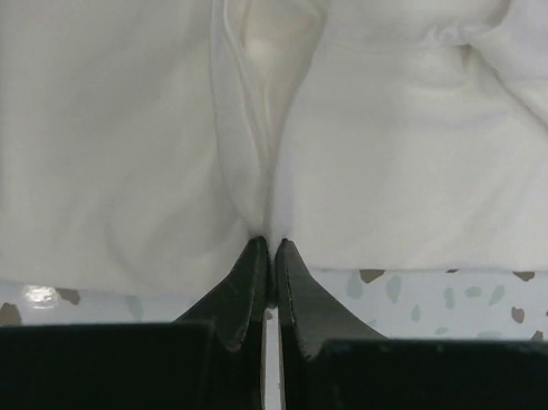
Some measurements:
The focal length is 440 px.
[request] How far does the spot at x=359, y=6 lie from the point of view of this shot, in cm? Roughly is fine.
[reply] 21
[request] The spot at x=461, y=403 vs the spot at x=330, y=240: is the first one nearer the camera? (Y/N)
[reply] Y.
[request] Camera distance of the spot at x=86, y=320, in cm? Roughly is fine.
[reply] 22
